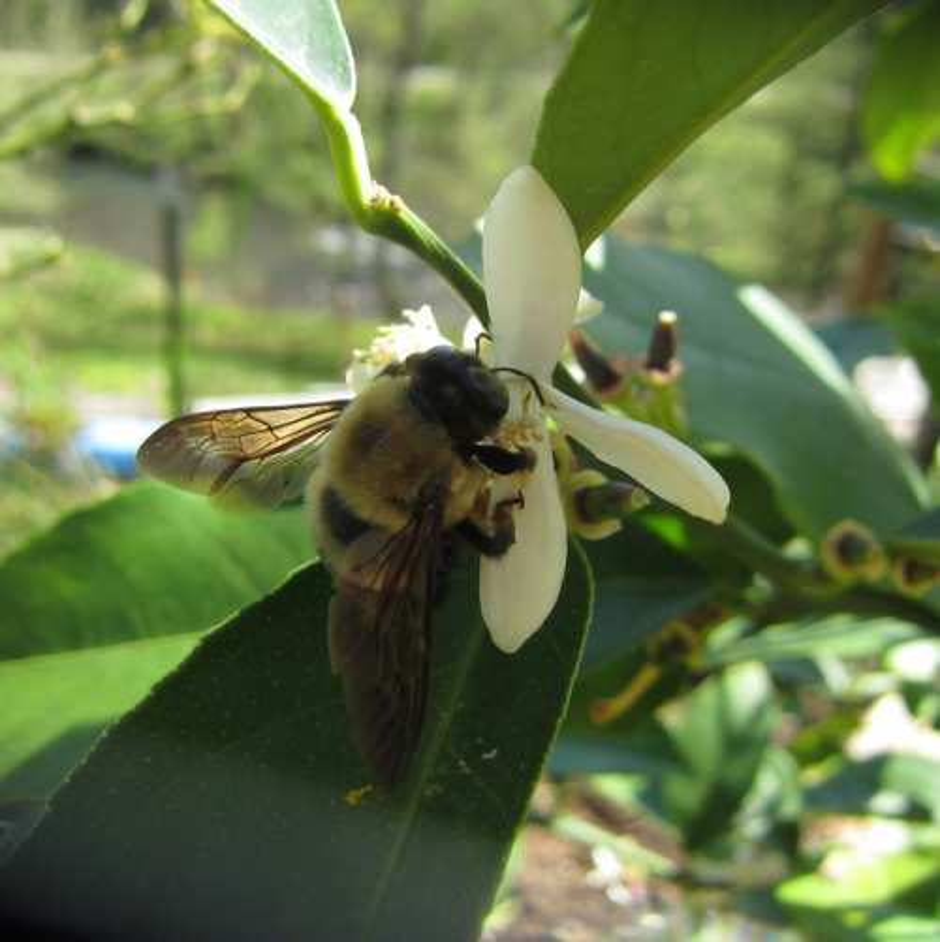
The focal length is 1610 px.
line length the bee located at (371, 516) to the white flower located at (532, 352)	0.015 metres
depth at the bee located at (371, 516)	0.104 metres
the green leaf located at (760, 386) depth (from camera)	0.146 metres
